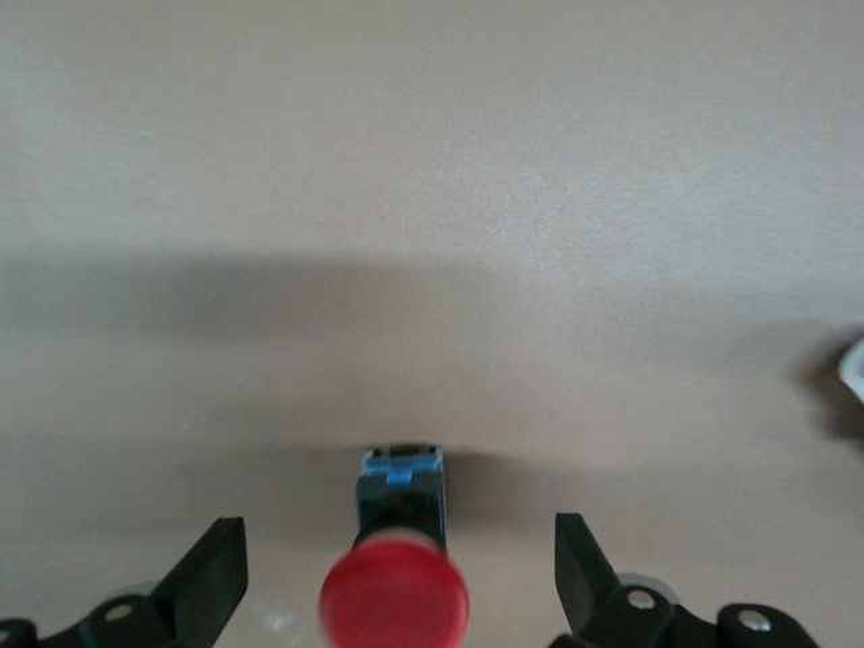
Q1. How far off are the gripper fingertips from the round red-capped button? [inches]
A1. about 1.1 in

